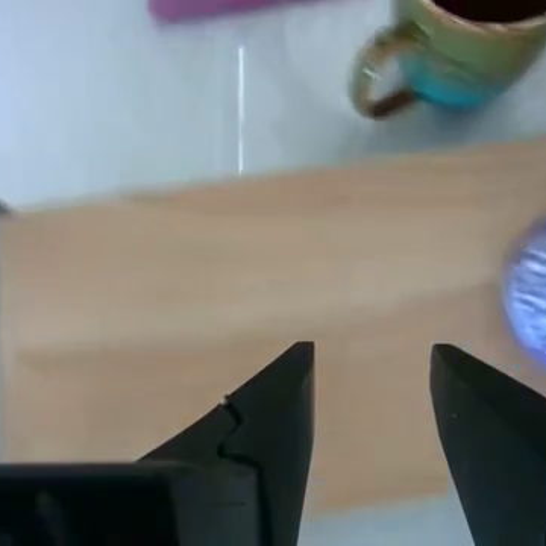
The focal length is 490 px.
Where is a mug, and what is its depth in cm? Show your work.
Location: (466, 44)
Endpoints: (358, 59), (536, 59)
Span in the image = 536 - 358 = 178 px
Real span ≈ 10.0 cm
Depth = focal length * real span / span in the image = 490 * 10.0 / 178 = 27.5 cm
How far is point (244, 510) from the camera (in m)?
0.051
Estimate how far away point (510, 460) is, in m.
0.070
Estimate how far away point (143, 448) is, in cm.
28.7
